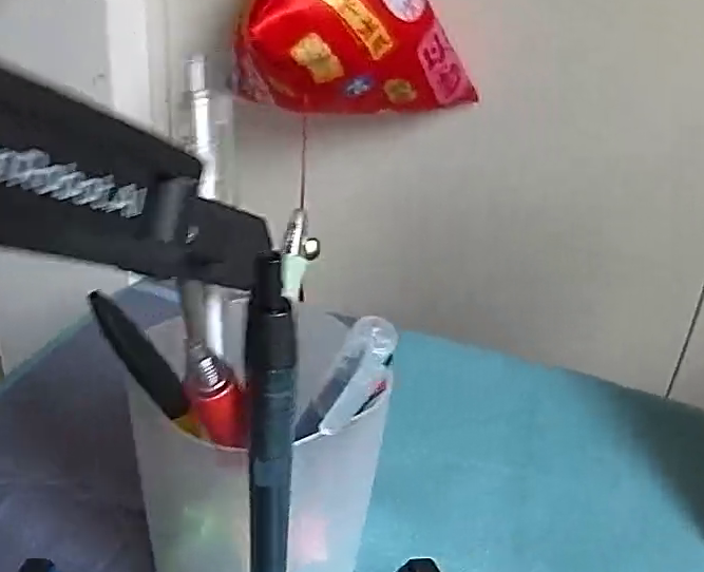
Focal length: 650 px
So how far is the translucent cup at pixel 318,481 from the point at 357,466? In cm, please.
roughly 1.5 cm
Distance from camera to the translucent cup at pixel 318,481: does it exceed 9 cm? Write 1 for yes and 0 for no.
1
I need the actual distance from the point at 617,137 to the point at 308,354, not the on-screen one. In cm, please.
It comes to 40.9 cm.
